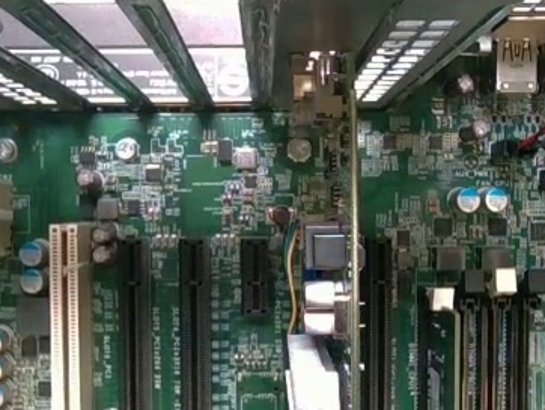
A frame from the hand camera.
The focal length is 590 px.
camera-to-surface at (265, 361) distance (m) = 0.20
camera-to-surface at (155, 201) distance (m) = 0.20
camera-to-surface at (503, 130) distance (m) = 0.20
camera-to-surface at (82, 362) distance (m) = 0.19
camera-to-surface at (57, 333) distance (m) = 0.19
